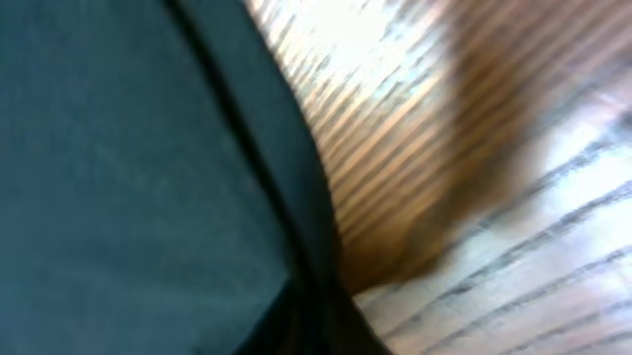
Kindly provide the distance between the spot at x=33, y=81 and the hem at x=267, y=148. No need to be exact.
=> I'd say 7 cm.
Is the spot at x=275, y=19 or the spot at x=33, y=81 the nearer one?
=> Looks like the spot at x=275, y=19.
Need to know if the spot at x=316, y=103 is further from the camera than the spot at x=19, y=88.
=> nope
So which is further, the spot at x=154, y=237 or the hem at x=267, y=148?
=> The spot at x=154, y=237 is farther.
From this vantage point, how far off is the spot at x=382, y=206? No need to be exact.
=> That's 8 cm.
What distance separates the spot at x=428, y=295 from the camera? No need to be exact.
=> About 8 cm from the camera.
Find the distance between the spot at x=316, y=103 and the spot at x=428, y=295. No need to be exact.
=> Close to 6 cm.
